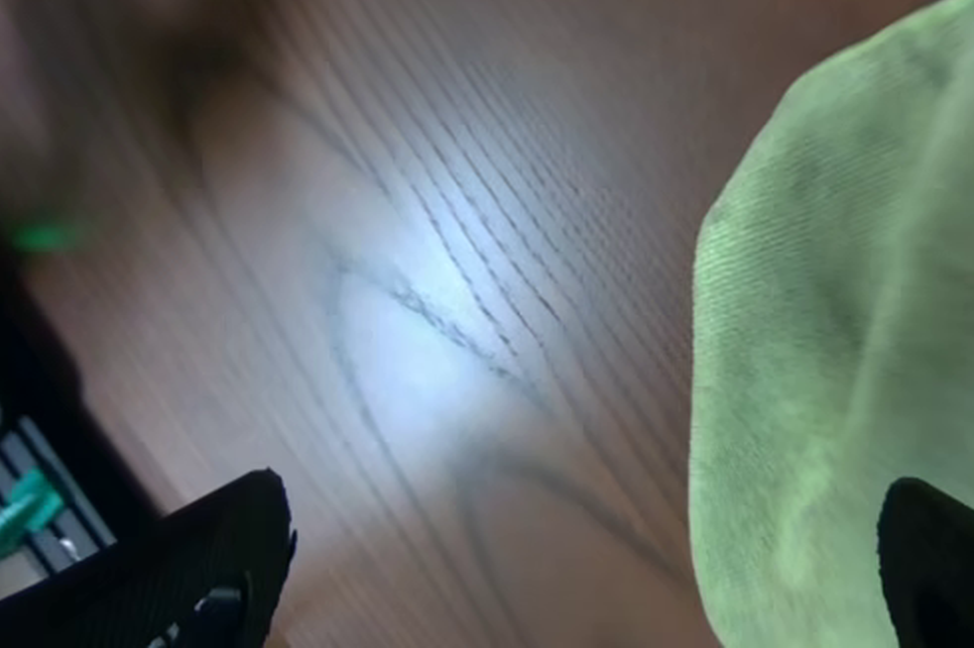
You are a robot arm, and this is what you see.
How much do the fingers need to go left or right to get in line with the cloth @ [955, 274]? My estimate is 0.117 meters to the right.
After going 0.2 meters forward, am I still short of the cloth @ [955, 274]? no
